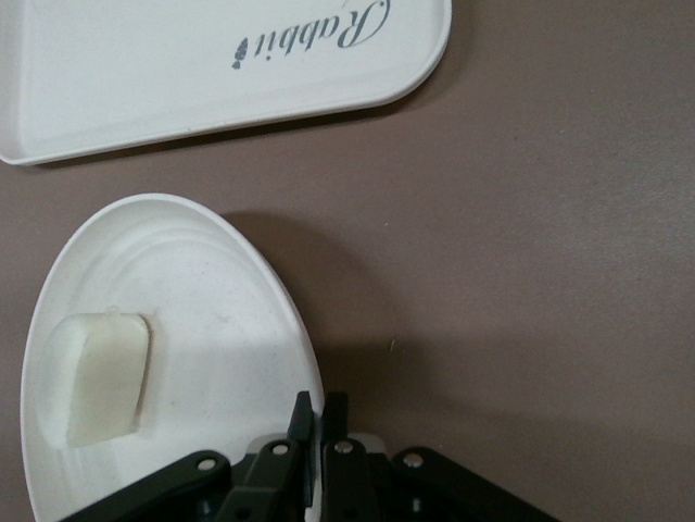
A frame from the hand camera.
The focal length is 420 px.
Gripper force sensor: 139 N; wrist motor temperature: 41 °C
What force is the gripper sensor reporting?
The gripper force sensor reports 139 N.
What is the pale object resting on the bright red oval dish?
The dish is white, not red.
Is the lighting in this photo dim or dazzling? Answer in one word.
Dim
How long would a straight line from the spot at 440,393 to the plate at 186,326 be?
4.9 inches.
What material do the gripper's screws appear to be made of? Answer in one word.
Metal
